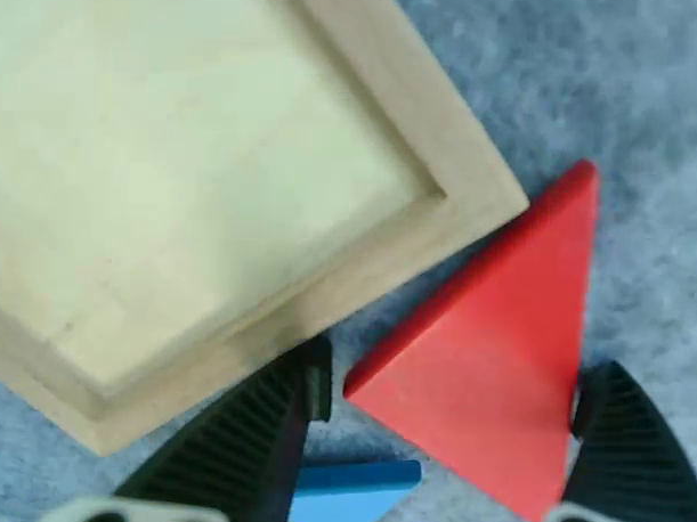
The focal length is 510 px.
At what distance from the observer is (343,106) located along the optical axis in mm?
87

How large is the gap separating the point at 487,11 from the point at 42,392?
12.3 cm

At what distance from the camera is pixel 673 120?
0.276 feet

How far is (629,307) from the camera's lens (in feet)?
0.335

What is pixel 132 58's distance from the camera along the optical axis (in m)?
0.089

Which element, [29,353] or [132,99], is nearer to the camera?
[132,99]

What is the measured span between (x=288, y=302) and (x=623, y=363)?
0.072 metres

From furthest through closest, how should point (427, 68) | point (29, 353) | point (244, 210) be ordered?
point (29, 353) > point (244, 210) > point (427, 68)

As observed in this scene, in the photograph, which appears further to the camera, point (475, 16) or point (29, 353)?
point (29, 353)

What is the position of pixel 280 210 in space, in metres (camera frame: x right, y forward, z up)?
(-0.013, 0.099, 0.010)

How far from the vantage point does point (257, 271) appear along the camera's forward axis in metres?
0.105

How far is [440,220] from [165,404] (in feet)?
0.252

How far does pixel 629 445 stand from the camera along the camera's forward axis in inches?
3.39

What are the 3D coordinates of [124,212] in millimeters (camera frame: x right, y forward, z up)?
(-44, 104, 10)

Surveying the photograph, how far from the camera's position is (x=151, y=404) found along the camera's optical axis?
0.121 metres

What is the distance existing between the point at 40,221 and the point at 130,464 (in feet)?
0.248

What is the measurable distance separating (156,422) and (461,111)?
0.098 meters

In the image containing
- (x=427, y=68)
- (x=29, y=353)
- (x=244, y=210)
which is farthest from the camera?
(x=29, y=353)

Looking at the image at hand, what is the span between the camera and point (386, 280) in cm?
9.6

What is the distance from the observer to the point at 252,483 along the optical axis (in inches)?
3.22

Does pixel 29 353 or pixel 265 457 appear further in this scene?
pixel 29 353

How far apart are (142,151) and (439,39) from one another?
0.057 metres

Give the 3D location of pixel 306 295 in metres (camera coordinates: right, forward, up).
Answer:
(-0.008, 0.100, -0.007)
